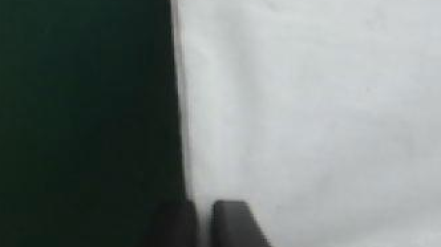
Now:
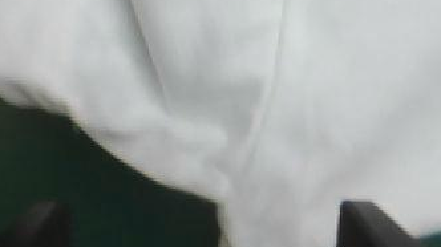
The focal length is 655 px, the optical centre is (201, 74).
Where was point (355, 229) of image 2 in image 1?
on the gripper
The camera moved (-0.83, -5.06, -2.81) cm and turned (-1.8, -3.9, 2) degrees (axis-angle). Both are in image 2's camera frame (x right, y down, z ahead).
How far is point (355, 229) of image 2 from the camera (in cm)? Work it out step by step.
Same point in image 1: it moves with the camera, so can't triangulate
Depth ≈ 10.5 cm
